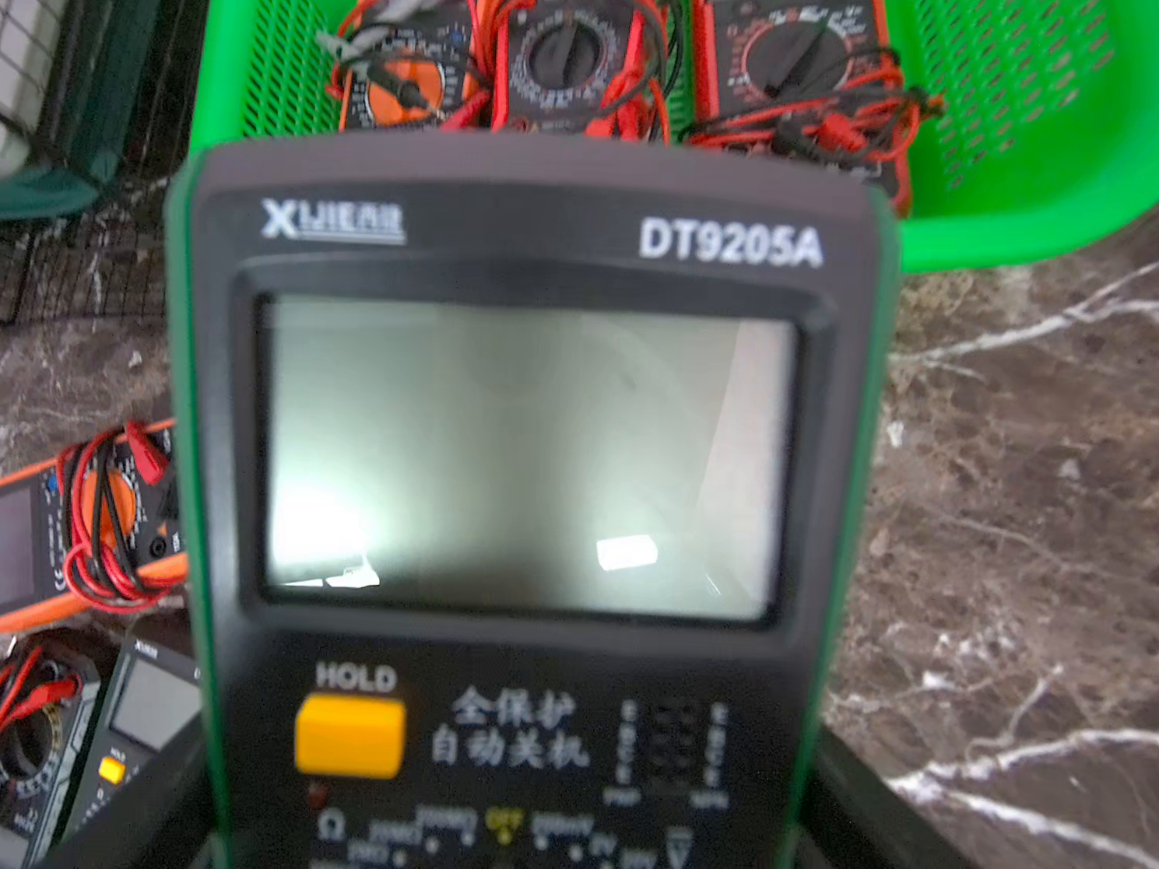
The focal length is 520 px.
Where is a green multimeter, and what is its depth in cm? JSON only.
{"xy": [532, 358], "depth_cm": 6.2}
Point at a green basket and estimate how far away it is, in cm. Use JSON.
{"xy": [1065, 40], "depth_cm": 19.7}
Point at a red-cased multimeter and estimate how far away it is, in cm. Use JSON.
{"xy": [791, 21], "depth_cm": 25.2}
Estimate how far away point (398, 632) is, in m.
0.064
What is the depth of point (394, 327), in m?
0.061
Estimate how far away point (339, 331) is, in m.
0.061
